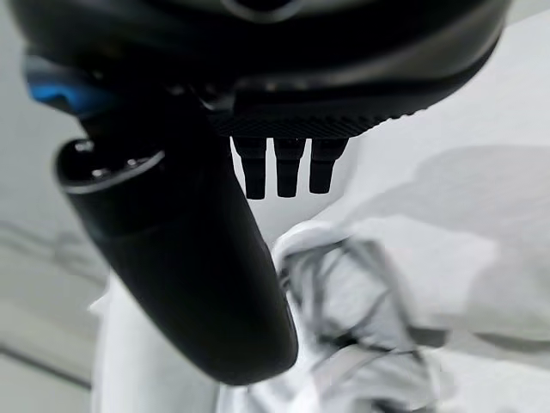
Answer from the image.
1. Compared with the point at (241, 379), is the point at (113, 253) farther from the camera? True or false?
false
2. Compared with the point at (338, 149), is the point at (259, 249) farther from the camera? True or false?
false
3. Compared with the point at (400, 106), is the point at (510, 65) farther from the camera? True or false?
true
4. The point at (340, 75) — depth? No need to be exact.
5 centimeters
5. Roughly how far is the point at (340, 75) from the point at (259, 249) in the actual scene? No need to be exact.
5 centimeters
